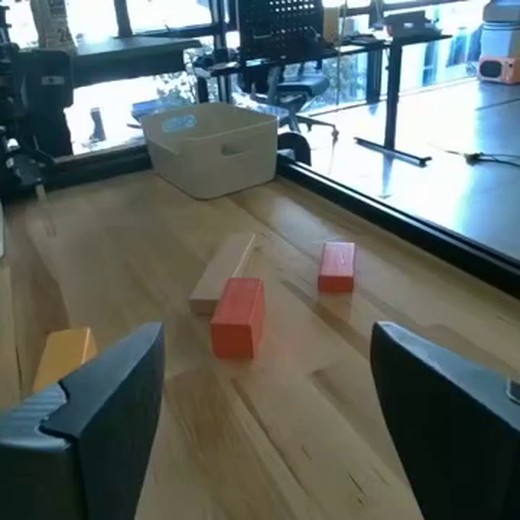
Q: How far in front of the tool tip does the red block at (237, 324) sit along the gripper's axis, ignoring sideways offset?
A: Roughly 190 millimeters.
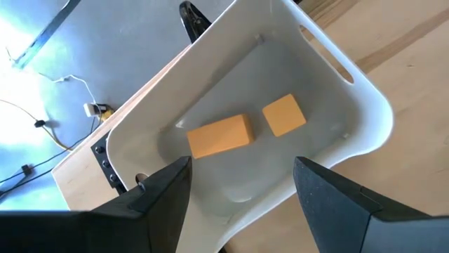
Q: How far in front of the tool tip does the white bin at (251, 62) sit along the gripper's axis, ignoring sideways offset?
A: Roughly 153 millimeters.
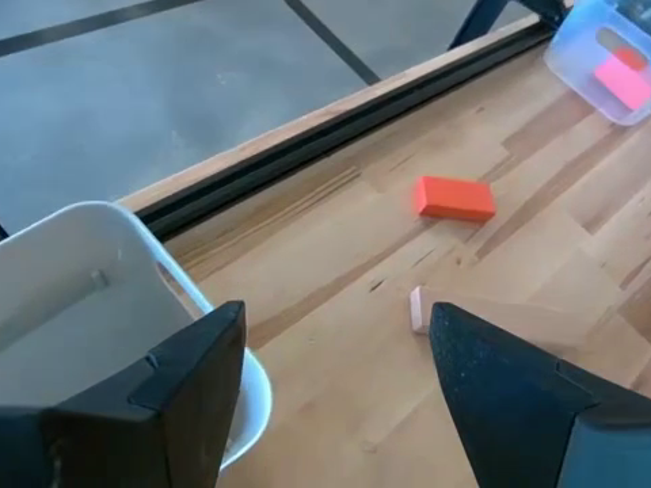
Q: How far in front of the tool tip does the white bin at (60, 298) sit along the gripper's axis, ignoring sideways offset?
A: Roughly 133 millimeters.
